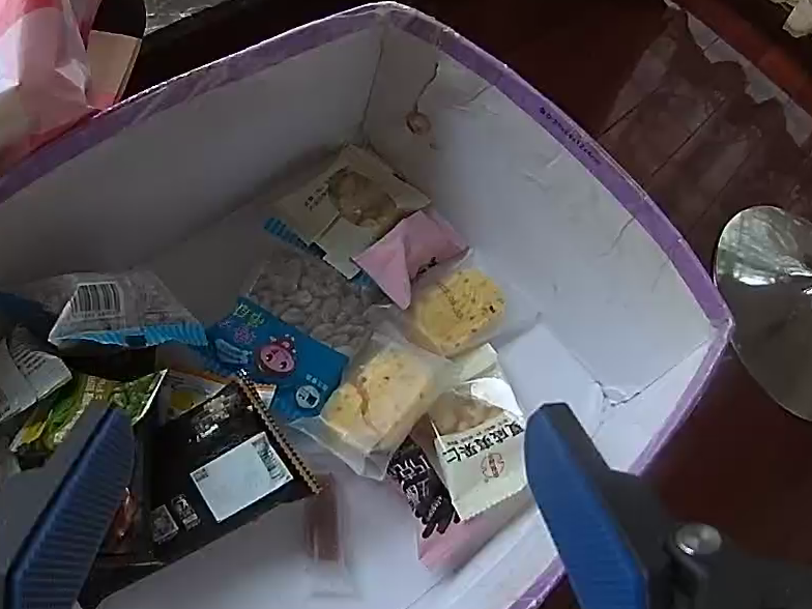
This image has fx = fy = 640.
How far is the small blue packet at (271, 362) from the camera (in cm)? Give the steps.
True size: about 6.8 cm
Edges: (211, 327), (328, 396)
Size in pixels = sqrt((328 - 211)^2 + (396 - 327)^2) = 136 px
Depth = focal length * true size / size in pixels = 640 * 6.8 / 136 = 32.0 cm
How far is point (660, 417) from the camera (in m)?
0.235
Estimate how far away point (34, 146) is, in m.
0.251
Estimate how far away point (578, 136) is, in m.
0.285
